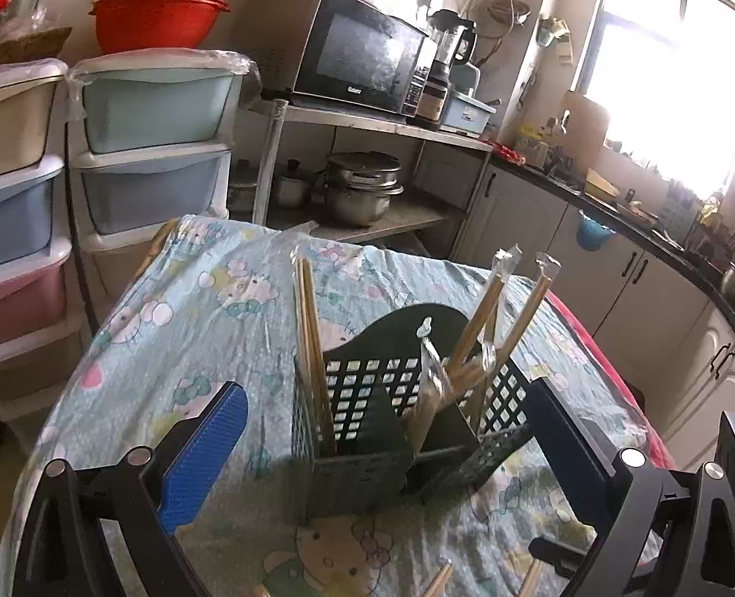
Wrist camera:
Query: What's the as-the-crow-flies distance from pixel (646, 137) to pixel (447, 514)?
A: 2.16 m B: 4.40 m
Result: A
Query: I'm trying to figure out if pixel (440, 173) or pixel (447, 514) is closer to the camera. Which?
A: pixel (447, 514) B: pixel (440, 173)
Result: A
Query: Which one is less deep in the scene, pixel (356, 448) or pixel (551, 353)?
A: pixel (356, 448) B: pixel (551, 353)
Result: A
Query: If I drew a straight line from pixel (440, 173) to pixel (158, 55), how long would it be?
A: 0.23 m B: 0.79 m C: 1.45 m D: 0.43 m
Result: C
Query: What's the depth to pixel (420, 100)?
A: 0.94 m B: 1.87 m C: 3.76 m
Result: A
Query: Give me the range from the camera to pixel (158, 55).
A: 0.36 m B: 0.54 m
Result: A
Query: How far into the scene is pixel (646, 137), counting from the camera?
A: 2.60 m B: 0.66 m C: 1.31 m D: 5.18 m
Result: C
